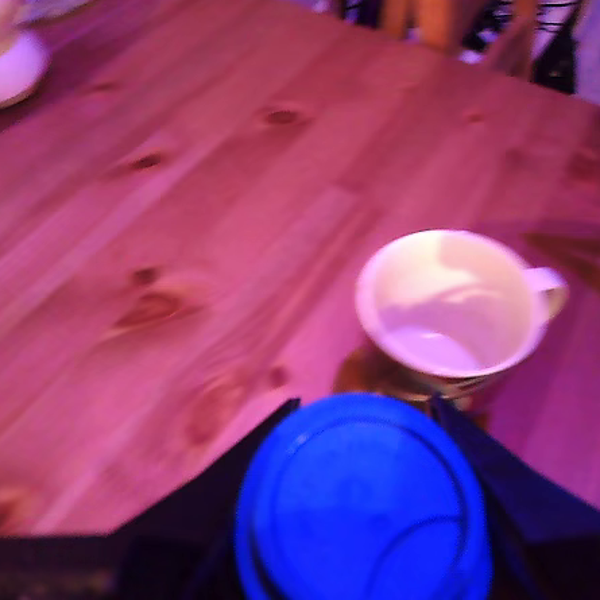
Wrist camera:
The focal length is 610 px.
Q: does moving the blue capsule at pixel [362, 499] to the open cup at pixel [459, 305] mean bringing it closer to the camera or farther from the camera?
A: farther
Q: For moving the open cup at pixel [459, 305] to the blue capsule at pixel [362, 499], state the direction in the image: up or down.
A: down
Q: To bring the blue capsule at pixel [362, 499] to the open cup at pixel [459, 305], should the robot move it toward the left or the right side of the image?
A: right
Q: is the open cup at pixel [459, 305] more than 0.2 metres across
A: no
